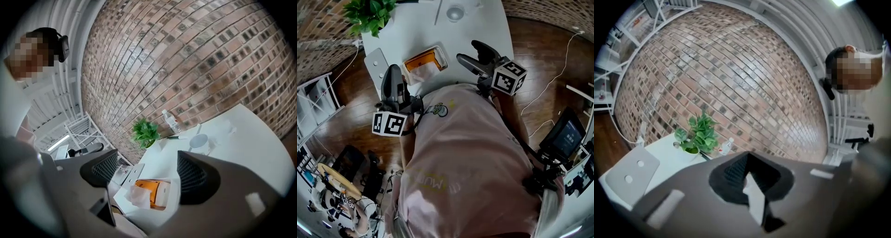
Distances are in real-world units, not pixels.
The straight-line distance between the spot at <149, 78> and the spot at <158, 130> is 42.3 centimeters.
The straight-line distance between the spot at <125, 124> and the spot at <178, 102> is 61.6 centimeters.
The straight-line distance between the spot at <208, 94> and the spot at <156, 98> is 33.1 centimeters.
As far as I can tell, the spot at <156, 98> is 48.5 centimeters from the camera.
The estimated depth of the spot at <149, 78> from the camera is 43.4 centimeters.
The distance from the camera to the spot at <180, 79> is 35.4 centimeters.
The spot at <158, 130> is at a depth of 60.8 centimeters.
